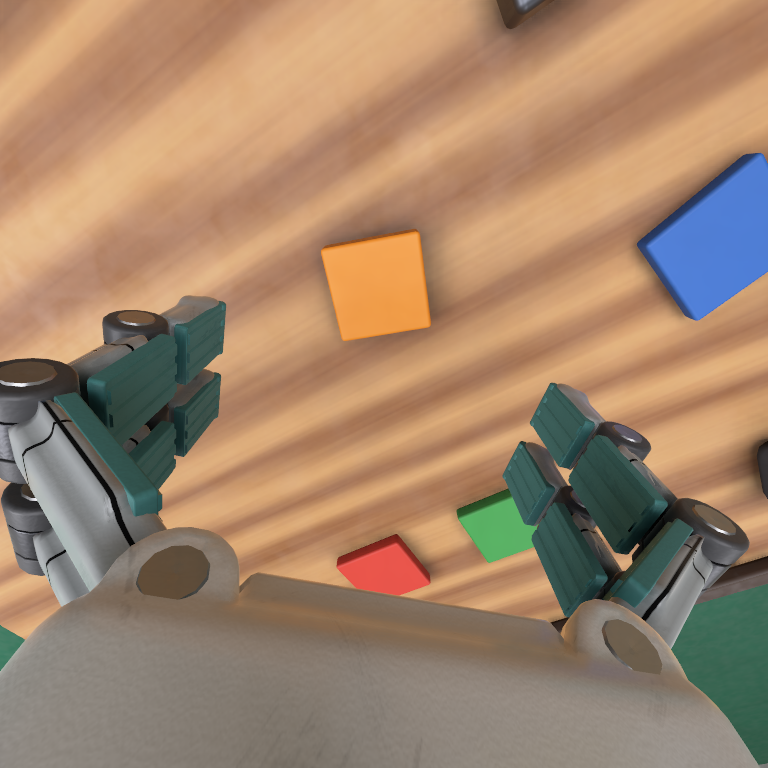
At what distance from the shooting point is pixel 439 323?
309 millimetres

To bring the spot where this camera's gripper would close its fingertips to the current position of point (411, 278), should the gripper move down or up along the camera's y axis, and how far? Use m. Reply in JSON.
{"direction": "up", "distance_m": 0.081}

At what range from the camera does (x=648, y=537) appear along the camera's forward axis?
96 millimetres

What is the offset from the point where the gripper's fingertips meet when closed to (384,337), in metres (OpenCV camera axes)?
(0.002, -0.044, 0.166)

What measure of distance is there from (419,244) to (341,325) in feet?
0.266

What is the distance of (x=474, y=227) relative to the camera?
27.5cm

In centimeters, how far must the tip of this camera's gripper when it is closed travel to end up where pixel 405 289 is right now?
14.8

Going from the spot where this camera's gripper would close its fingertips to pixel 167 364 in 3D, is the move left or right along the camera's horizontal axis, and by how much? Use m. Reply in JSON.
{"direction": "left", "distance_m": 0.055}

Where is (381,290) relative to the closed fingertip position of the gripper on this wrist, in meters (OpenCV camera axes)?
(0.000, -0.073, 0.128)

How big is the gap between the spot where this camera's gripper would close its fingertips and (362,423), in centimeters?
20.9

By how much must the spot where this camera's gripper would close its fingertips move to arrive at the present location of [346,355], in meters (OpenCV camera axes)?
(-0.030, -0.030, 0.174)

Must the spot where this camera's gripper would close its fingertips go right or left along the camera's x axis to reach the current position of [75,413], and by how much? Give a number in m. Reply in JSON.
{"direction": "left", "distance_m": 0.053}

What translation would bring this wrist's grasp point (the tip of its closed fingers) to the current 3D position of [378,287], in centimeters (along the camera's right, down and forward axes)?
(-0.3, -7.5, 12.7)

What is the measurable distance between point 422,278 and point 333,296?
66 mm

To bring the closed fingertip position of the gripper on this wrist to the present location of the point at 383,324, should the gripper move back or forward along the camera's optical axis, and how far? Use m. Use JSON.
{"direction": "forward", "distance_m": 0.140}

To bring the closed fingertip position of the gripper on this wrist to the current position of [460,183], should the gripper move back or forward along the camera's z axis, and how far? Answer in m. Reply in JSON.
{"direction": "forward", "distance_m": 0.114}

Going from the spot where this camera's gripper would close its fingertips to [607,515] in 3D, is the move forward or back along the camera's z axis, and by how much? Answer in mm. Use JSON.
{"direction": "back", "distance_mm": 45}

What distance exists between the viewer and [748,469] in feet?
1.236

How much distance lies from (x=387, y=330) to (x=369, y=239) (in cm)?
6.6

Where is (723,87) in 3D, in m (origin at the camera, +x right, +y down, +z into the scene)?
(0.210, -0.184, 0.237)
